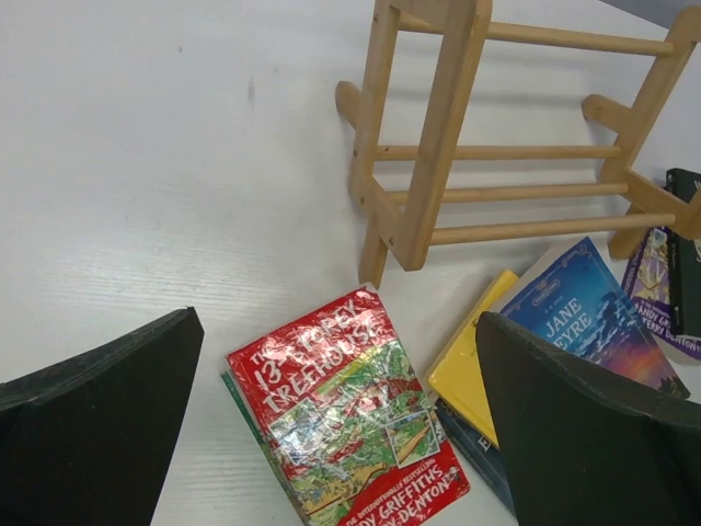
Which object has the greater depth, the spot at (158, 159) or the spot at (610, 29)?
(A) the spot at (158, 159)
(B) the spot at (610, 29)
(B) the spot at (610, 29)
Identify the one closer to the camera: the spot at (533, 81) or the spot at (192, 66).
(A) the spot at (192, 66)
(B) the spot at (533, 81)
(A) the spot at (192, 66)
distance from camera to the spot at (639, 123)?
(A) 20.9 inches
(B) 11.5 inches
(A) 20.9 inches
At what distance from the camera does the spot at (216, 349) appear?
(A) 29.9 inches
(B) 16.6 inches
(C) 54.0 inches
(B) 16.6 inches
Camera distance of the spot at (409, 155)?
(A) 19.0 inches
(B) 10.1 inches
(A) 19.0 inches
